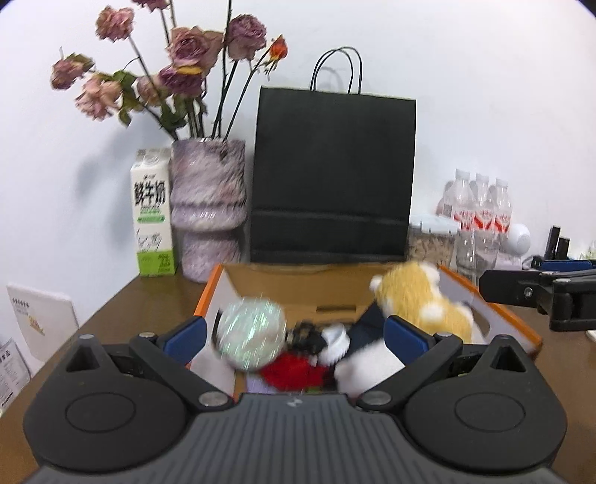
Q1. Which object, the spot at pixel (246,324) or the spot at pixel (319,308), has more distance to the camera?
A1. spot at pixel (319,308)

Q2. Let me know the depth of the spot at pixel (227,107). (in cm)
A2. 48.1

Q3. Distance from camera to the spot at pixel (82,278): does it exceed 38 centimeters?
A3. yep

